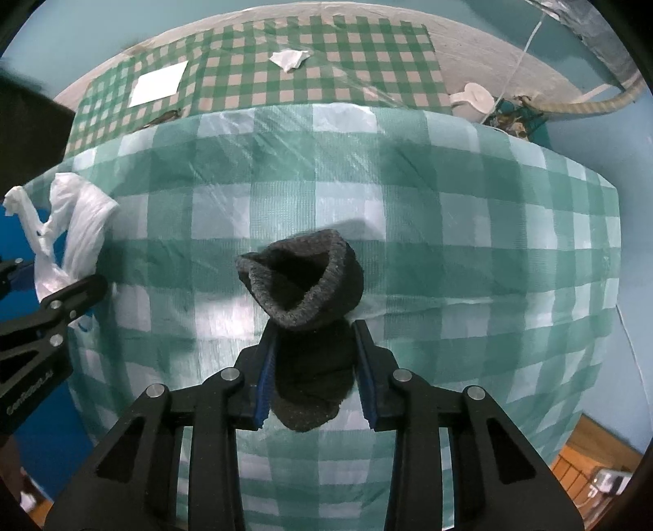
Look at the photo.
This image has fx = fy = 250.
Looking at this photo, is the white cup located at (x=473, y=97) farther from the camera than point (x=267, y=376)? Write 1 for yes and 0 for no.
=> 1
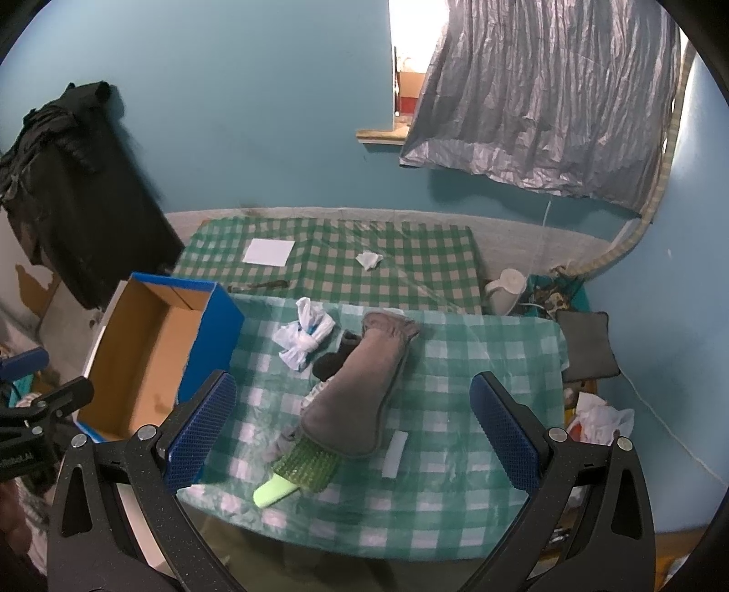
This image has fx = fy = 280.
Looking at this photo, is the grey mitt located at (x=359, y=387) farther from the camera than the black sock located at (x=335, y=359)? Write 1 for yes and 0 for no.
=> 0
